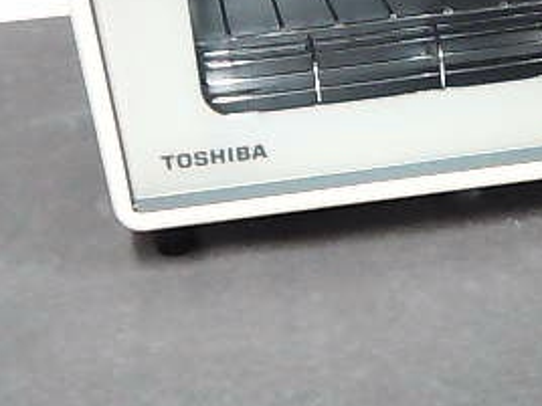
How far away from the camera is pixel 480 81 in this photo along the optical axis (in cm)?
36.1

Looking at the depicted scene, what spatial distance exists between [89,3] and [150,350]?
0.418ft

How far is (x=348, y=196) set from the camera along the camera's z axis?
0.376 metres

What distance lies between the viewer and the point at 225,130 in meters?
0.361

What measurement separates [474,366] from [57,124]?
1.032ft

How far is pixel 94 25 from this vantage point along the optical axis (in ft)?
1.101

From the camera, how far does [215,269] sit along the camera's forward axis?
0.387m

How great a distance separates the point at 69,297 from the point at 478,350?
16.7cm

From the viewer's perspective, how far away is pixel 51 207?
452mm

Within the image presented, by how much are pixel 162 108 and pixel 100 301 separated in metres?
0.084

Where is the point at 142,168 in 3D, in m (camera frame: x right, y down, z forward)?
(-0.051, -0.013, 0.366)

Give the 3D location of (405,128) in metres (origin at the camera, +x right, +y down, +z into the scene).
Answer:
(0.053, -0.030, 0.367)

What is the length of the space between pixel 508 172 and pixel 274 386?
0.450 ft

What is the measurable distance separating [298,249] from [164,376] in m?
0.095

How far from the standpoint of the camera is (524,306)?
34.5 cm

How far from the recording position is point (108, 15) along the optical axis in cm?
33.5

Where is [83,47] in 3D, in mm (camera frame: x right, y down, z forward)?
(-67, -56, 339)

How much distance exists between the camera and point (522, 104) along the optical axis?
0.366 meters
